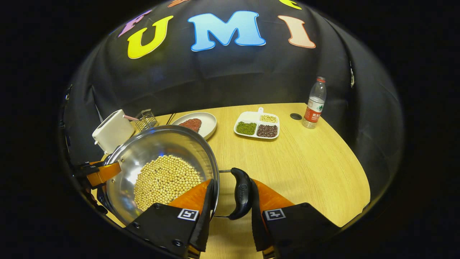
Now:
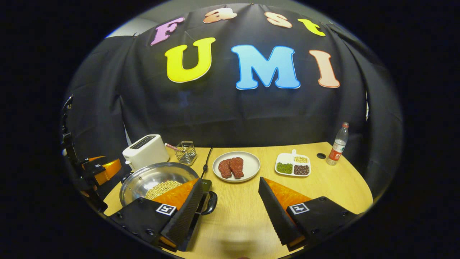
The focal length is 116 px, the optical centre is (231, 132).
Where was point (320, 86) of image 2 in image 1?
[290, 45]
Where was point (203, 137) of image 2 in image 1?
[165, 104]
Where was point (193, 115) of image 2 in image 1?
[153, 84]
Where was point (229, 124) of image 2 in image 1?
[188, 87]
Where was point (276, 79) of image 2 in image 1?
[235, 38]
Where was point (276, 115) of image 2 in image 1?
[238, 72]
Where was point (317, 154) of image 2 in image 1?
[291, 115]
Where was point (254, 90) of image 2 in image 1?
[212, 50]
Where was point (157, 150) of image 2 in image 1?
[119, 125]
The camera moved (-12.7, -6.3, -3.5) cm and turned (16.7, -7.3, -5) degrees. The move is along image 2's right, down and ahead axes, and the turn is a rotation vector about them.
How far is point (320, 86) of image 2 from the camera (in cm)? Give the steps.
In image 1: (290, 45)
Lens distortion: too large to triangulate
Depth by eye ≈ 49.1 cm
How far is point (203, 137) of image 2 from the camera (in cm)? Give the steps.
In image 1: (165, 104)
Lens distortion: too large to triangulate
Depth by eye ≈ 72.0 cm
